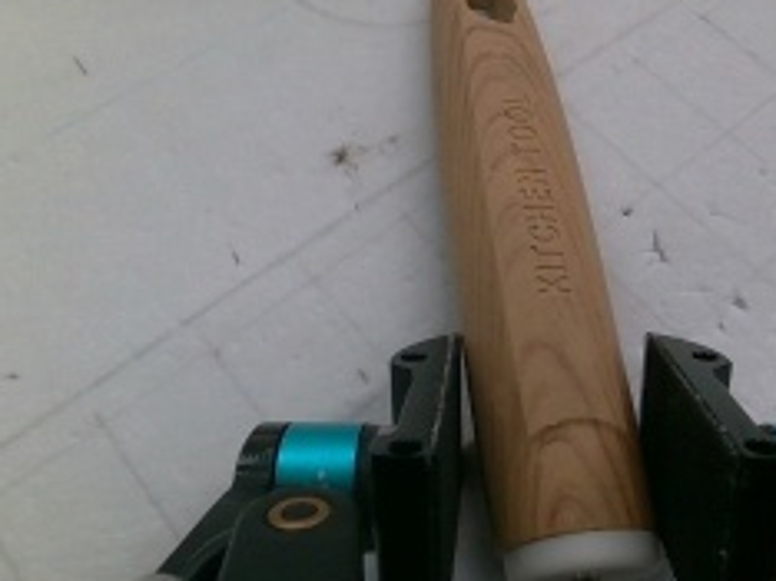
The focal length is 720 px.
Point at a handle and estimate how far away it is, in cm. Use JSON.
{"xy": [555, 416], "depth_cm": 8.7}
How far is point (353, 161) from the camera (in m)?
0.13
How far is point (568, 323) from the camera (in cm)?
9.1
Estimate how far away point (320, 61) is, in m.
0.14
